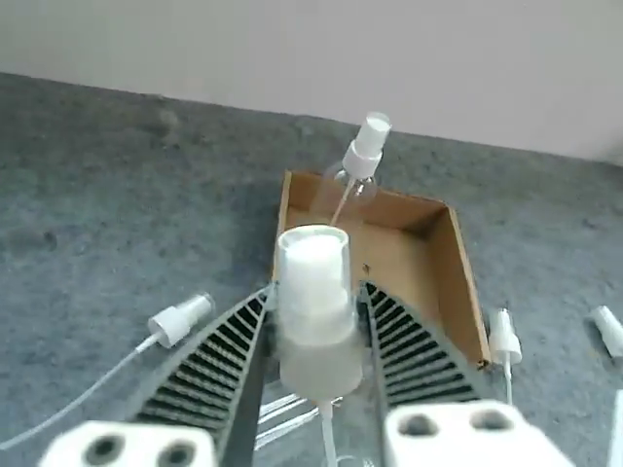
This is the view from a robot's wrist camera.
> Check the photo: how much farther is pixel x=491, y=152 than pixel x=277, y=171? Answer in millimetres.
123
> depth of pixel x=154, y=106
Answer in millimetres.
446
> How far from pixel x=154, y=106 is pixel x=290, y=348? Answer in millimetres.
394
